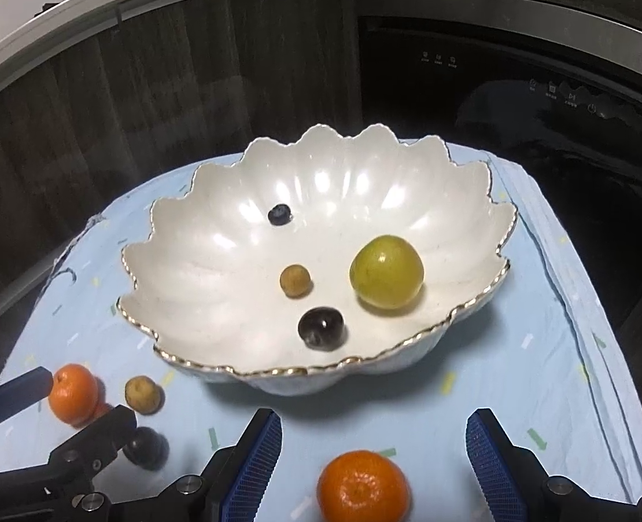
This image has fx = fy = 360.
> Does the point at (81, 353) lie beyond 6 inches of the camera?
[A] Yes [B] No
A
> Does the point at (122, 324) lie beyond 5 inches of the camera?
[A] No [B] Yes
B
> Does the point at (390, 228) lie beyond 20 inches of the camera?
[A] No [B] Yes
A
